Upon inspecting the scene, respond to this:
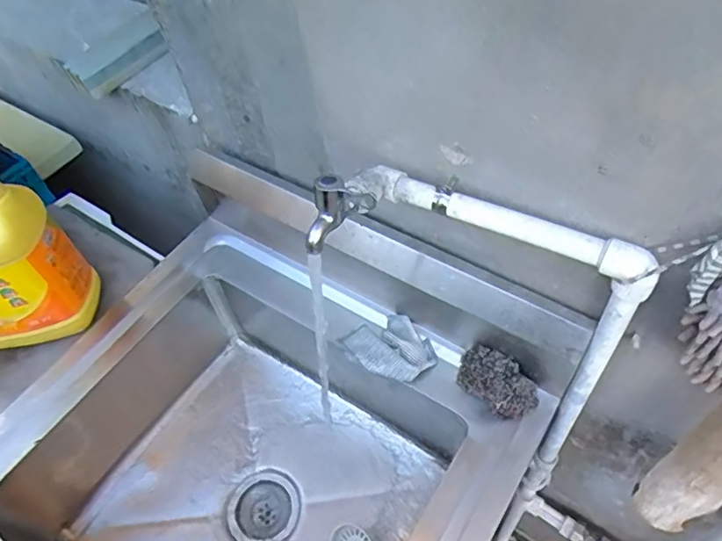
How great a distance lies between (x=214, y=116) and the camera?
0.805 meters

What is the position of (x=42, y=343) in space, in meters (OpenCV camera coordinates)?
(-0.446, 0.103, 0.773)

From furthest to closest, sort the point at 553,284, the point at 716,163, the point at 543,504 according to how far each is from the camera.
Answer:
1. the point at 543,504
2. the point at 553,284
3. the point at 716,163

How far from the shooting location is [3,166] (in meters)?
0.858

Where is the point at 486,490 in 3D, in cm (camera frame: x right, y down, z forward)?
(13.9, 24.4, 61.2)

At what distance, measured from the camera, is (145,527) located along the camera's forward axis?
797mm

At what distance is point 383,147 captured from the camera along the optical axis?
62.1 centimetres

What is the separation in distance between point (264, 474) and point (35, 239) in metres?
0.463

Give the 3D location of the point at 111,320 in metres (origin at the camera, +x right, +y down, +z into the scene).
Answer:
(-0.354, 0.070, 0.782)

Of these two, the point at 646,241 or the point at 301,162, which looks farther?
the point at 301,162

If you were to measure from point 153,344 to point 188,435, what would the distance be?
0.573 ft

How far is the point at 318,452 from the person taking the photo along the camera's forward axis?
2.784 ft

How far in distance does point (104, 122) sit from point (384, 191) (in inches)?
27.28

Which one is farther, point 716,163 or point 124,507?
point 124,507

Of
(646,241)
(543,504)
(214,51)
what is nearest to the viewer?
(646,241)

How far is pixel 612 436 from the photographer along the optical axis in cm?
73.9

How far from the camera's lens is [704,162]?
0.413 metres

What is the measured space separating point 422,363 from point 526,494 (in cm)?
41.8

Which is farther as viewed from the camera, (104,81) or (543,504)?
(543,504)

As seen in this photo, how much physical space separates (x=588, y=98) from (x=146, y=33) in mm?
732

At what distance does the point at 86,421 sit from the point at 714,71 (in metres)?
0.789

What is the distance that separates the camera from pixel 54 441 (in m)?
0.707

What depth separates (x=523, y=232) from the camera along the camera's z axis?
1.724 ft
